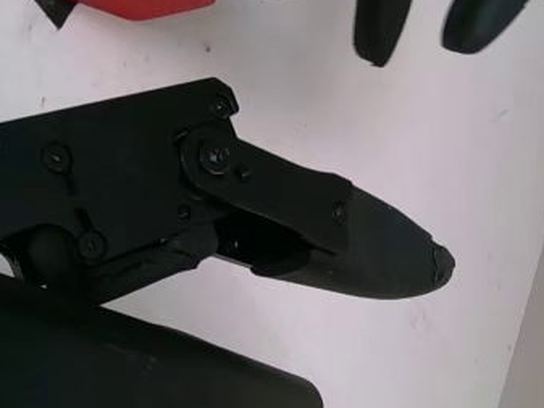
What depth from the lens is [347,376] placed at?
41.1 centimetres

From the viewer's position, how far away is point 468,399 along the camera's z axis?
0.577 meters

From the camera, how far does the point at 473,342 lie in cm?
58.4

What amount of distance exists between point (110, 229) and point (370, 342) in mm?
373

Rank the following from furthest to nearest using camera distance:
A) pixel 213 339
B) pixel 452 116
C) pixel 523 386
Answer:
1. pixel 523 386
2. pixel 452 116
3. pixel 213 339

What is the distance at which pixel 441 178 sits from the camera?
51.6cm

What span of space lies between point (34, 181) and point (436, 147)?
457mm

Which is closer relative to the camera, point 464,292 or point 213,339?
point 213,339

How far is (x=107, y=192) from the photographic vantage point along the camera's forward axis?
0.084m

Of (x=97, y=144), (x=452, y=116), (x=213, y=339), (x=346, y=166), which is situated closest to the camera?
(x=97, y=144)

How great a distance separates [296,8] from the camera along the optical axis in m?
0.354

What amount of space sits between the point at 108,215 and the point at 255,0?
0.266 metres

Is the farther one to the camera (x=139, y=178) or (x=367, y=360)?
(x=367, y=360)

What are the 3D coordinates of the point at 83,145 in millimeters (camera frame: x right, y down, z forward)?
(-25, -8, 83)

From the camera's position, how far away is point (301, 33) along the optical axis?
35.8cm

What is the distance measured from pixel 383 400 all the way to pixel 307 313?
12.2cm

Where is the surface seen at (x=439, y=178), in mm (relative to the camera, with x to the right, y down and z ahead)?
(135, -21, 513)

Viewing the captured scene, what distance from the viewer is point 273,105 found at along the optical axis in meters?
0.342

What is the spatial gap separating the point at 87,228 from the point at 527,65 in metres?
0.670

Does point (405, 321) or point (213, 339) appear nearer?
point (213, 339)

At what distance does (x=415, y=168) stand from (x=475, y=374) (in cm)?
23.4

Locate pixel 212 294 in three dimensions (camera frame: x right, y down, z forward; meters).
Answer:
(-0.029, 0.044, 0.309)

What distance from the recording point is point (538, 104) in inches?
27.75
